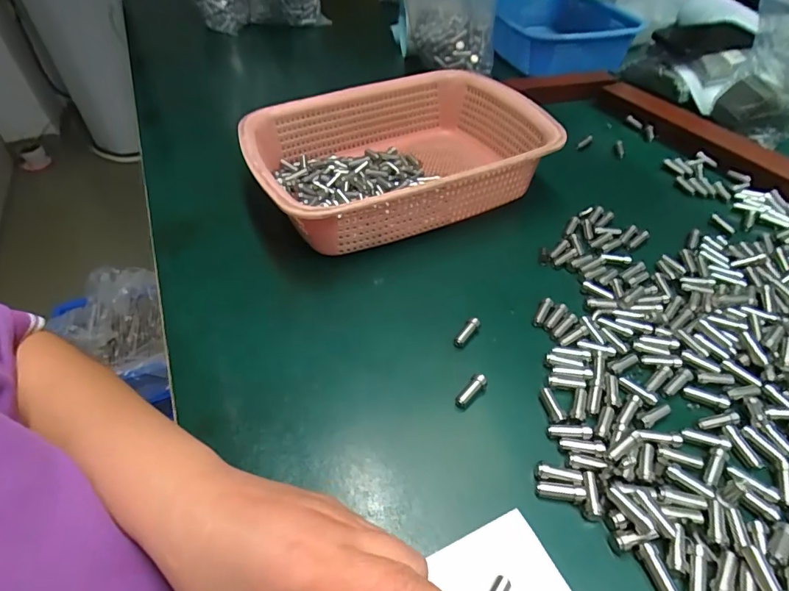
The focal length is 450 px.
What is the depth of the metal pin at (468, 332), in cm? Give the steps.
Edges: (477, 318), (456, 347)
Physical size ~ 2.9 cm
Size in the image = sqrt((477 - 456)**2 + (347 - 318)**2) = 36 px
Depth = focal length * physical size / size in the image = 450 * 2.9 / 36 = 36.2 cm
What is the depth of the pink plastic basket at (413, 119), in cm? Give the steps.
Edges: (263, 190), (559, 122)
Physical size ~ 32.2 cm
Size in the image = sqrt((559 - 263)**2 + (190 - 122)**2) = 304 px
Depth = focal length * physical size / size in the image = 450 * 32.2 / 304 = 47.7 cm
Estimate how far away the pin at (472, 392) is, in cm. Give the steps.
Edges: (484, 375), (458, 407)
Physical size ~ 2.9 cm
Size in the image = sqrt((484 - 458)**2 + (407 - 375)**2) = 41 px
Depth = focal length * physical size / size in the image = 450 * 2.9 / 41 = 31.8 cm
